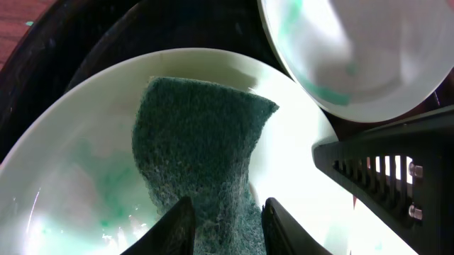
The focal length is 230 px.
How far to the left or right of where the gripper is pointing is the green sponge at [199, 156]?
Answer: 0.5 inches left
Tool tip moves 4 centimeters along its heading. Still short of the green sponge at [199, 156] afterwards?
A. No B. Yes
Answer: A
